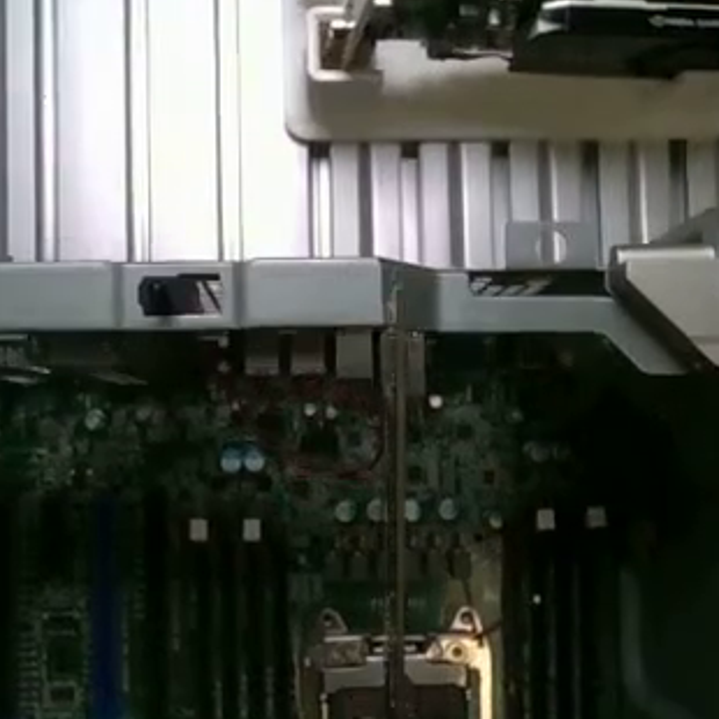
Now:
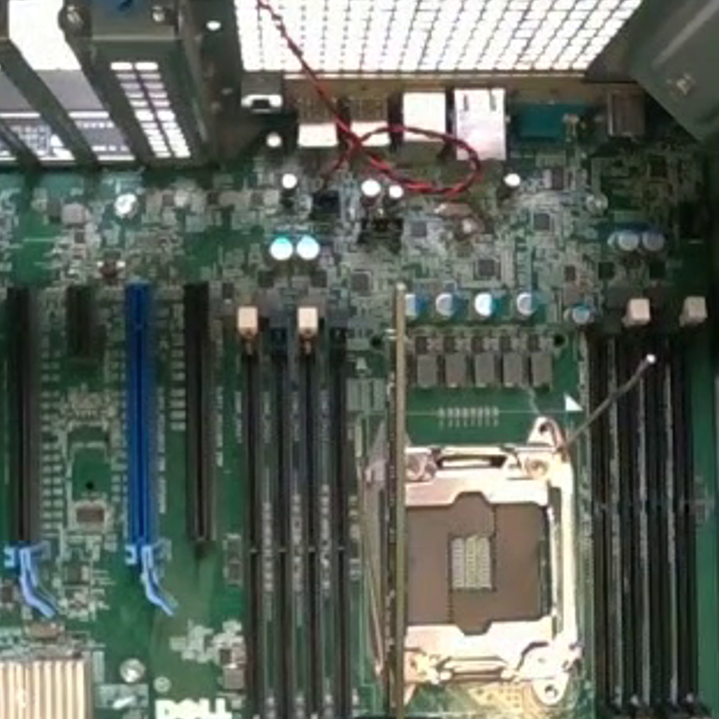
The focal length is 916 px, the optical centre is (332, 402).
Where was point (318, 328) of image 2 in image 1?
[262, 534]
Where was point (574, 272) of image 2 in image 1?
[492, 476]
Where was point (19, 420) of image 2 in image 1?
[0, 612]
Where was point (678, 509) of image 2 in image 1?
[584, 687]
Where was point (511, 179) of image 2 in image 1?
[434, 400]
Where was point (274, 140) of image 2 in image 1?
[225, 367]
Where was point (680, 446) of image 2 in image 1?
[585, 633]
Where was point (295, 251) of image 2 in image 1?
[243, 464]
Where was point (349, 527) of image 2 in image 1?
[290, 704]
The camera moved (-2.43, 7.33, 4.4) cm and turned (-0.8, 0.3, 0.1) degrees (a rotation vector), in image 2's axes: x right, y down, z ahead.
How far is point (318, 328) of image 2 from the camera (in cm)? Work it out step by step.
Match in image 1: (262, 534)
Lens distortion: small
Without the rotation = (262, 534) rotated by (0.8, -0.3, -0.1) degrees = (258, 521)
Shift in y = 521 - 328 = 193 px
Pixels from centre = 521 - 402 = 119 px
Depth = (focal length · move down - pixels from centre · move ahead) / shift = (916 · 7.33 - 119 · 4.4) / 193 = (6714.28 - 523.6) / 193 = 6190.68 / 193 = 32.1 cm
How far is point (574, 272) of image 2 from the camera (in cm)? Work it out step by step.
Match in image 1: (492, 476)
Lens distortion: small
Without the rotation = (492, 476) rotated by (0.8, -0.3, -0.1) degrees = (487, 463)
Shift in y = 463 - 272 = 191 px
Pixels from centre = 463 - 402 = 61 px
Depth = (focal length · move down - pixels from centre · move ahead) / shift = (916 · 7.33 - 61 · 4.4) / 191 = (6714.28 - 268.4) / 191 = 6445.88 / 191 = 33.7 cm
